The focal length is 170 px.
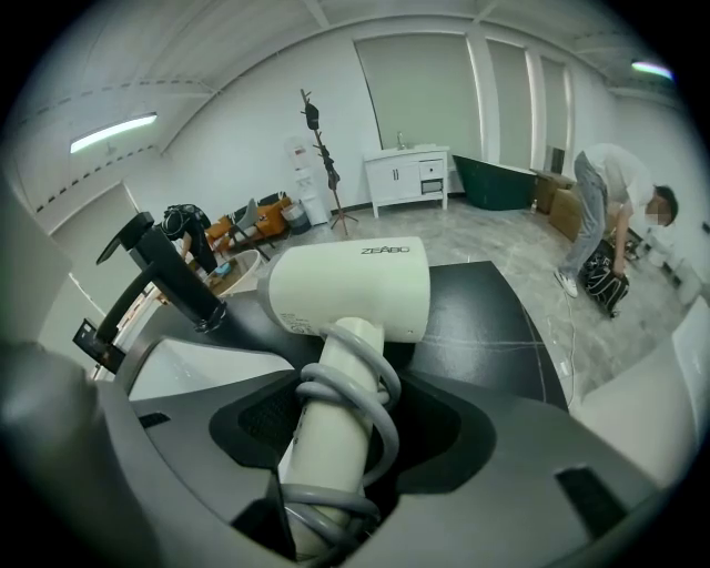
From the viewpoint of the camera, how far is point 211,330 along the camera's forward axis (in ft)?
0.671

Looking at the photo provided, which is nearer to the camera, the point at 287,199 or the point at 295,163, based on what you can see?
the point at 295,163

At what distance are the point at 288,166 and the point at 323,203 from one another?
0.804 metres

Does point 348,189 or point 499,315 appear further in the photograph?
point 348,189

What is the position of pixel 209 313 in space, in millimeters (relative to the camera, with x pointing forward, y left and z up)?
(212, 222, -39)

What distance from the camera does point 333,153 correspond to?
197.1 cm

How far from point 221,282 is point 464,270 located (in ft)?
4.552

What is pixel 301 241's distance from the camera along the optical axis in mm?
2198

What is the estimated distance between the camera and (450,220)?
1.686 metres

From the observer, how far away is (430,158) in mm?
1518

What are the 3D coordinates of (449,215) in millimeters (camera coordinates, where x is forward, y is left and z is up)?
(1761, -1171, 873)

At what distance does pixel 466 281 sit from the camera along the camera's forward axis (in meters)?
0.157

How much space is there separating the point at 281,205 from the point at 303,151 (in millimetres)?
843

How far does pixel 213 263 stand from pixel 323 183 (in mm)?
1984

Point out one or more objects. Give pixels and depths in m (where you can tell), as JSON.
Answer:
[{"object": "black sink counter", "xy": [488, 311], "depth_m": 0.127}, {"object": "black faucet", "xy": [166, 266]}, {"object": "white hair dryer", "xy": [348, 290]}]

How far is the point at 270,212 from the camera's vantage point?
2.098 m

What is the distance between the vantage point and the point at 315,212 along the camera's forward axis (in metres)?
2.323

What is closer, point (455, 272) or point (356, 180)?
point (455, 272)
